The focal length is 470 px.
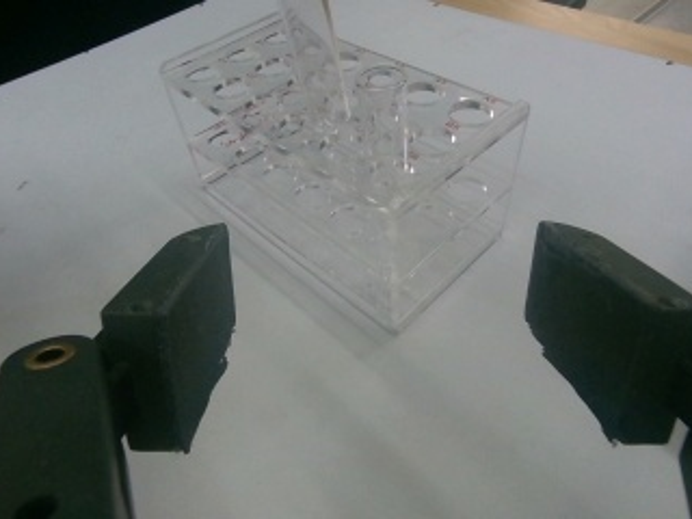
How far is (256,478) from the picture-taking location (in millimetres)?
168

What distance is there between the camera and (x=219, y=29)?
428 millimetres

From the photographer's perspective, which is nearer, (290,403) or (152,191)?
(290,403)

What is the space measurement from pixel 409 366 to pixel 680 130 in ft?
0.75

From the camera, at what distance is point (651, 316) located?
0.229 ft

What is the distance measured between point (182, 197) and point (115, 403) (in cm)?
22.7

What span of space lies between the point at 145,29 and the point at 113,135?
17.7cm

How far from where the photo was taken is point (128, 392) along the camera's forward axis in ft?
0.23

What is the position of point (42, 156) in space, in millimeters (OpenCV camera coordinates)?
(-204, -69, 314)

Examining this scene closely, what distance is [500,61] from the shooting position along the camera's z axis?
1.145ft

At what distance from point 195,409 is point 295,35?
0.22 m

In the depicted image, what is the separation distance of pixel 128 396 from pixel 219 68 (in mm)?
197

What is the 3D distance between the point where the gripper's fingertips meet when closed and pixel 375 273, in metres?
0.08

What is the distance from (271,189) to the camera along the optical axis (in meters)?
0.23

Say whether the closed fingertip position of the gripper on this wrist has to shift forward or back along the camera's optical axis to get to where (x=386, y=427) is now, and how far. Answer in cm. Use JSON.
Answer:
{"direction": "forward", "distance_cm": 6.4}

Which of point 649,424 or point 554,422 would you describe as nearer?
point 649,424

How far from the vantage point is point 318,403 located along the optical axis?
0.18 metres

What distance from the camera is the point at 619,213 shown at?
239 millimetres

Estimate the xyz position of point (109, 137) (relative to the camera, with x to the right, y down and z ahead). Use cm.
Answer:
(-16.4, -8.4, 32.4)

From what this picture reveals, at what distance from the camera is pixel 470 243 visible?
0.23 m

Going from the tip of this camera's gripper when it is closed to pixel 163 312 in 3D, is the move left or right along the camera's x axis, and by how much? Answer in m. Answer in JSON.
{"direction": "left", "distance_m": 0.036}

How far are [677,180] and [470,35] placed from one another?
8.11 inches

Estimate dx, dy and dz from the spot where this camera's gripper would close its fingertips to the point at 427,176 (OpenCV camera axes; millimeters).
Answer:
(19, -35, 49)

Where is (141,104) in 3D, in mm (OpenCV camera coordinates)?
(-153, -115, 350)

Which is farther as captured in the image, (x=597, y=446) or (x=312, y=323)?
(x=312, y=323)

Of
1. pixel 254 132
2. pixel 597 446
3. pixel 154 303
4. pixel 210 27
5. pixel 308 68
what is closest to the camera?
pixel 154 303

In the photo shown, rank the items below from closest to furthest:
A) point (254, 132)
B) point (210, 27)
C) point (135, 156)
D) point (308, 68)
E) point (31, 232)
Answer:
point (254, 132)
point (308, 68)
point (31, 232)
point (135, 156)
point (210, 27)
